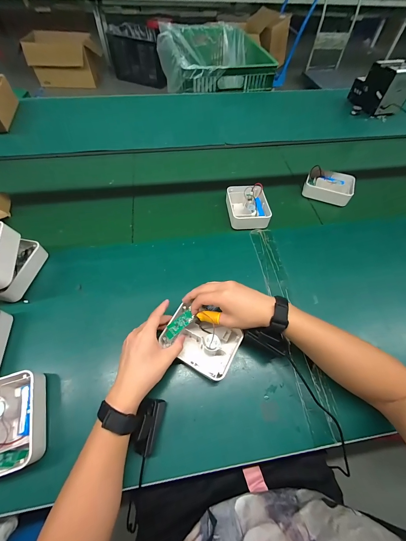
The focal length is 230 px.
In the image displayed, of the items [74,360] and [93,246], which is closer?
[74,360]

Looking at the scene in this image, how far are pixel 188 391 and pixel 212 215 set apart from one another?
1.389ft

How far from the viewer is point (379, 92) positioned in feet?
2.851

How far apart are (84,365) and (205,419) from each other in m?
0.241

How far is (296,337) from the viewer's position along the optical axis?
1.224 feet

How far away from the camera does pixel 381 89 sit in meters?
0.862

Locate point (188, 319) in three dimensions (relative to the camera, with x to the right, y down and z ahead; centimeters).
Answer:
(-2.6, 8.6, 40.4)

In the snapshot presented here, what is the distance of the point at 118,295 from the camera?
0.483 metres

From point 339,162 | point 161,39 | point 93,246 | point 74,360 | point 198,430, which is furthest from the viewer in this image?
point 161,39

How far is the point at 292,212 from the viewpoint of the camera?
643 millimetres

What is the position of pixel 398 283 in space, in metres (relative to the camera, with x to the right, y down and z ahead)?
(0.440, 0.028, 0.515)

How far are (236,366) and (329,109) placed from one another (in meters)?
1.150

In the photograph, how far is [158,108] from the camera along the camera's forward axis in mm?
813

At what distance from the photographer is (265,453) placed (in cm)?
35.3

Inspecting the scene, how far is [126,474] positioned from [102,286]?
323mm

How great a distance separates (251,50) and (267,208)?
49.47 inches

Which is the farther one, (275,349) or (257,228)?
(257,228)

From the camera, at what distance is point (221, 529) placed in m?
0.329

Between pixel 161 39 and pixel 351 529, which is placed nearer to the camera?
pixel 351 529

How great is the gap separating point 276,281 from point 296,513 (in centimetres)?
35.9

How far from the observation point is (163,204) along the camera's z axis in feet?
2.090

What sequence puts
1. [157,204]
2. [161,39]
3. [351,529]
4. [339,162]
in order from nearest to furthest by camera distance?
[351,529]
[157,204]
[339,162]
[161,39]

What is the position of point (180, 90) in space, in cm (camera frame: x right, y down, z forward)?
(-10.5, -83.6, 105.9)
